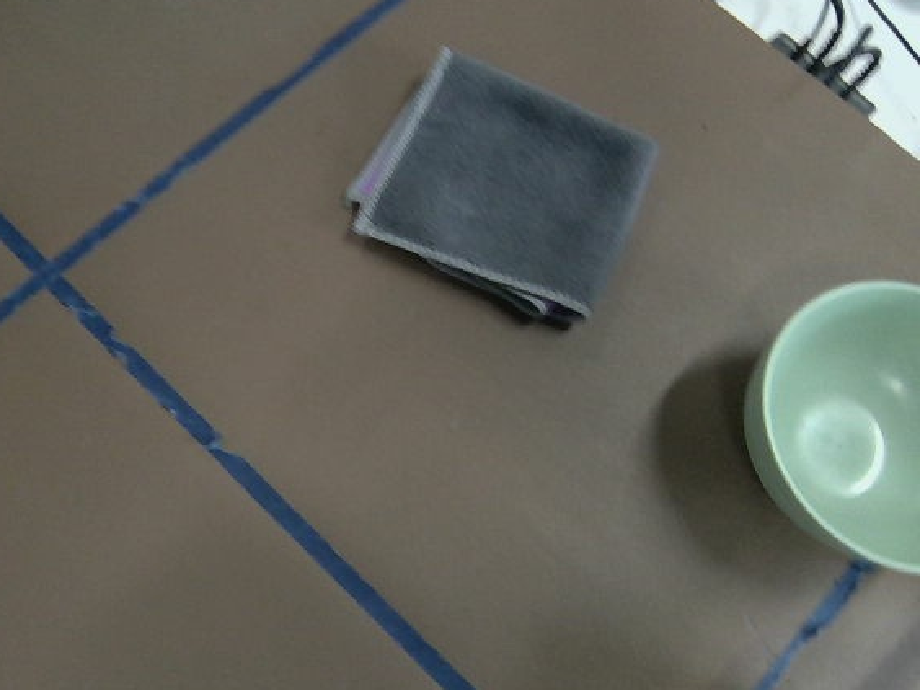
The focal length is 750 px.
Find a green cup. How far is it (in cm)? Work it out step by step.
Position in the image: (834, 387)
Opposite edges: (831, 291), (831, 544)
Apparent size = 544 - 291 = 253 px
True size ≈ 11.7 cm
Distance from the camera = focal length * true size / apparent size = 750 * 11.7 / 253 = 34.7 cm
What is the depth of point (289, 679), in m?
0.335
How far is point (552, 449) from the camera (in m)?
0.371
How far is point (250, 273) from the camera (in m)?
0.383
